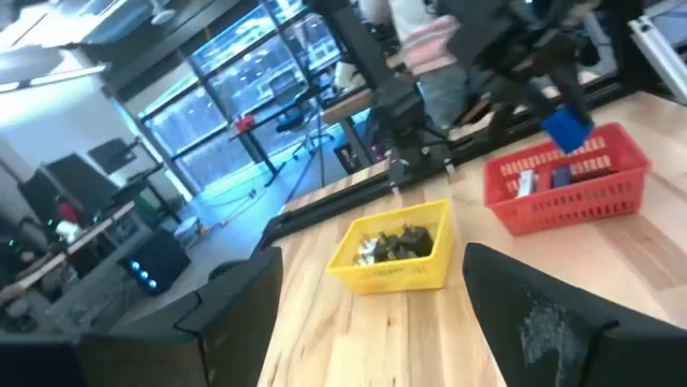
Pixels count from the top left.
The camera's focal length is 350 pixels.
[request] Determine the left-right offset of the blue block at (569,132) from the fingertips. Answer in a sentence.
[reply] Compared with the fingertips, the blue block at (569,132) sits off to the side by 18.8 centimetres right.
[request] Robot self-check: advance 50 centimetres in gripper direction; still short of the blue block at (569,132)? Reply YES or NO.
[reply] NO
